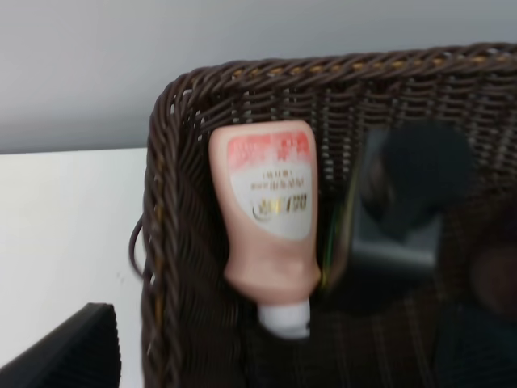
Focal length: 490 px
- the pink tube at (x=270, y=217) along-axis offset from the fingertips: 116 mm.
